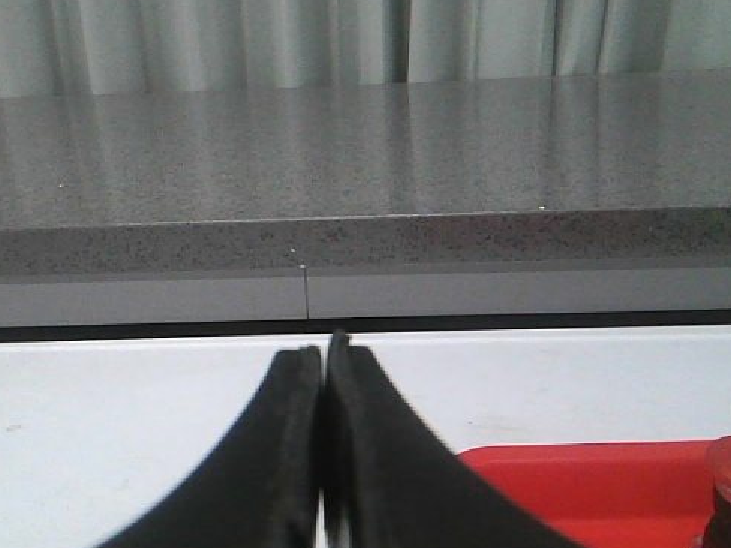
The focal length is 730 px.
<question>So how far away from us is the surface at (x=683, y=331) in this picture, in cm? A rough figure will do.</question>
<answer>Approx. 57 cm</answer>
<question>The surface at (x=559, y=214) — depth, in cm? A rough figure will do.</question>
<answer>Approx. 54 cm</answer>
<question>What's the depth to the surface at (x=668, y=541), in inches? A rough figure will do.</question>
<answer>Approx. 15 in</answer>
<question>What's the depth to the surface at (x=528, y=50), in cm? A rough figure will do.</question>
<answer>Approx. 106 cm</answer>
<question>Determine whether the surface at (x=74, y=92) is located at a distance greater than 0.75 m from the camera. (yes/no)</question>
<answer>Yes</answer>
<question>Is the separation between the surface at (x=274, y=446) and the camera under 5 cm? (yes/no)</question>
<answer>No</answer>
